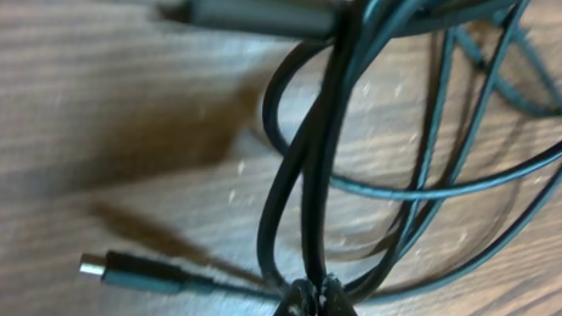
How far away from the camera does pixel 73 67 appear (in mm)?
129

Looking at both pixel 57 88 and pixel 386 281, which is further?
pixel 386 281

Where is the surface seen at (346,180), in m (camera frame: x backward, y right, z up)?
(-0.146, 0.025, -0.008)

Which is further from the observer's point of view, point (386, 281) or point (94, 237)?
point (386, 281)

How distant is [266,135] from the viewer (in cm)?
14.1

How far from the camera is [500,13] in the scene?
0.148 meters

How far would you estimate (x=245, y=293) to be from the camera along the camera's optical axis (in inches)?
5.81

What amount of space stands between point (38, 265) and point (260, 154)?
8.0 cm

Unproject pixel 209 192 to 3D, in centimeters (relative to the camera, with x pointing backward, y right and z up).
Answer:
(-14.1, -2.5, -1.2)

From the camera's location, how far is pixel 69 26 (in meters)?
0.127

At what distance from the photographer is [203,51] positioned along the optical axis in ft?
0.439

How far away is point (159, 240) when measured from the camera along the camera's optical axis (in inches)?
5.55

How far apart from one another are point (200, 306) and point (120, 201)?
0.048 m

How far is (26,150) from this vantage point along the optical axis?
0.130 meters

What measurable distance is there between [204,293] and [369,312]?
0.067m

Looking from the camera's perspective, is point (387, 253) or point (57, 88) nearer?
point (57, 88)

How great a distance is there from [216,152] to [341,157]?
0.046m

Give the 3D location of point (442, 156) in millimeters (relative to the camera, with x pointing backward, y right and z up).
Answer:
(-154, 65, 1)

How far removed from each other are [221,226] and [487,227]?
0.369 ft

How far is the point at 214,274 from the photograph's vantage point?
0.479 ft

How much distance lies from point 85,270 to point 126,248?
0.58 inches
